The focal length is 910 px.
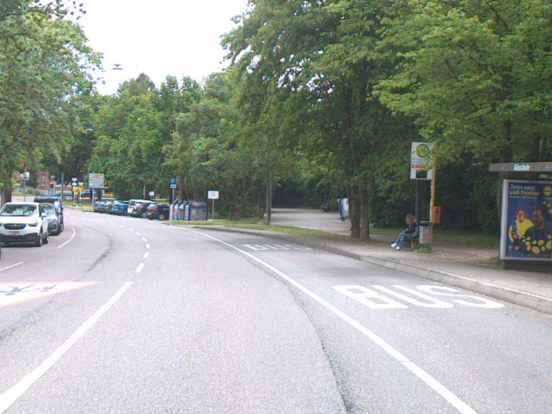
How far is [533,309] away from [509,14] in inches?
443

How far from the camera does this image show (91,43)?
5894 cm

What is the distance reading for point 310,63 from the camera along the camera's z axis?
33.4 meters

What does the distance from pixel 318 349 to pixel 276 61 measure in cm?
2968

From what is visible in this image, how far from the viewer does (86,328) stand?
1120 centimetres

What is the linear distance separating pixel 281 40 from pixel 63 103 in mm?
10089

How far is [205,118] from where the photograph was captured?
69558 millimetres

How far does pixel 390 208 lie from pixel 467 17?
115ft

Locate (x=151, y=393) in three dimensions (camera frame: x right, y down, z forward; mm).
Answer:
(-1036, 1482, 7532)

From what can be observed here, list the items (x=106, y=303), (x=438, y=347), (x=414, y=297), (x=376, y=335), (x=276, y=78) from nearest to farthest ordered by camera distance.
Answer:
(x=438, y=347) → (x=376, y=335) → (x=106, y=303) → (x=414, y=297) → (x=276, y=78)

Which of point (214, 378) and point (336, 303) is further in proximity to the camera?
point (336, 303)

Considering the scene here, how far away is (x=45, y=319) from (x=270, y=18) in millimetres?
24903

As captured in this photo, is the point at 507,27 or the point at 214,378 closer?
the point at 214,378

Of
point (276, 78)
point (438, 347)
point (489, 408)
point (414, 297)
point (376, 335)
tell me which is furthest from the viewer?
point (276, 78)

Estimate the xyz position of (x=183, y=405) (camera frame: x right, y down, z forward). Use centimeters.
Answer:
(-72, 148, 708)

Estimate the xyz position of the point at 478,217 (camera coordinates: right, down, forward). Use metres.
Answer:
(10.31, 0.51, 46.26)

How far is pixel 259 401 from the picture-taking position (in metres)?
7.21

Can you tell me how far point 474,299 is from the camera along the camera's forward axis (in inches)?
595

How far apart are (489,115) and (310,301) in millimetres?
10554

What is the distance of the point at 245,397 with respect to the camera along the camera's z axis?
7408mm

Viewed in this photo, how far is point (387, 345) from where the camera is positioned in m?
10.1

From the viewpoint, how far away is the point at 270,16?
36.8m

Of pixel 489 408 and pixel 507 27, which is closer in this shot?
pixel 489 408
